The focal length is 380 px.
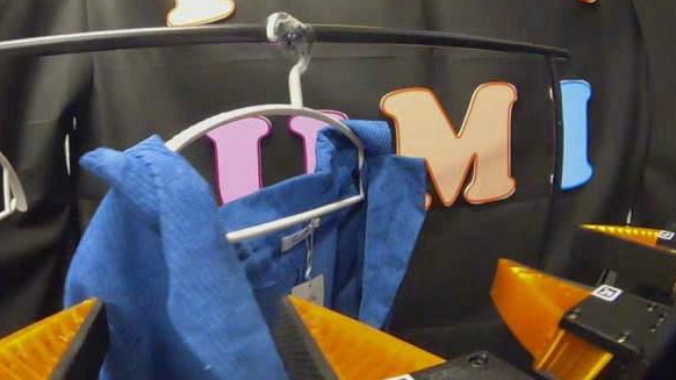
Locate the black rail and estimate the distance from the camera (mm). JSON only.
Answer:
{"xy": [146, 40], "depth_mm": 228}

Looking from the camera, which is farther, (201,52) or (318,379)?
(201,52)

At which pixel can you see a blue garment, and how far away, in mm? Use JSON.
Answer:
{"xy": [192, 338], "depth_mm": 131}

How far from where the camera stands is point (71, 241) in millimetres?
770

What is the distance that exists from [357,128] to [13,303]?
2.680 ft

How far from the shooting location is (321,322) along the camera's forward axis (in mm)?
136

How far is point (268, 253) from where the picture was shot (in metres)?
0.316

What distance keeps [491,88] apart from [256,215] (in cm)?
64.2

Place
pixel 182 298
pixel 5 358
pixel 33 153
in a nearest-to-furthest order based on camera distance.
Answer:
pixel 5 358
pixel 182 298
pixel 33 153

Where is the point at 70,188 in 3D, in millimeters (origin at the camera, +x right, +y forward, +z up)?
(-653, 747, -18)

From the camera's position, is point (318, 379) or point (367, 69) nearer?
point (318, 379)

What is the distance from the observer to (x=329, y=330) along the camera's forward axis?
13.0cm

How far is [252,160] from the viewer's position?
727mm

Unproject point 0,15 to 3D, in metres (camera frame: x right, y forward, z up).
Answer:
(-0.701, 0.465, 0.427)

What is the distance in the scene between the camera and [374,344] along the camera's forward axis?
0.118 m

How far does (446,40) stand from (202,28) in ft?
0.816

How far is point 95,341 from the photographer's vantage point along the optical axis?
0.111 m

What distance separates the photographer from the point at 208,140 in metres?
0.740

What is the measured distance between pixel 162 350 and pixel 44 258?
80.4 cm
